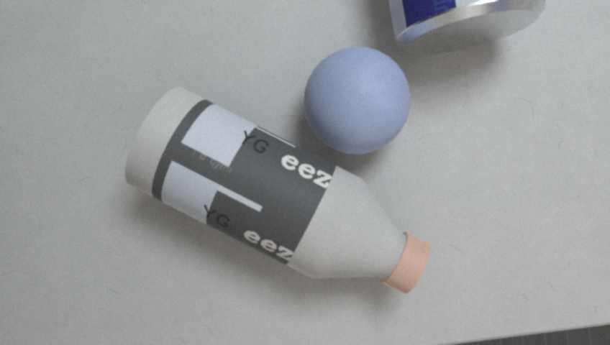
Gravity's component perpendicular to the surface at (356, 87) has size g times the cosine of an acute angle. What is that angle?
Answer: Around 9°.
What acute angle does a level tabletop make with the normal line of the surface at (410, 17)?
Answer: Around 27°.
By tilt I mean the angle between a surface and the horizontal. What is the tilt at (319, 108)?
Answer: Around 50°.
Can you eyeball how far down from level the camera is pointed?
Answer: Around 89°.
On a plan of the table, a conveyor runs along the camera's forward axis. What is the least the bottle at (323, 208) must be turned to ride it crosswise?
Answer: Around 27°.
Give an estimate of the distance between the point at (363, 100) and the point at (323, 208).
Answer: Around 5.5cm.
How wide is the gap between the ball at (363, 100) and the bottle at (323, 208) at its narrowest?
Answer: Around 0.8cm.
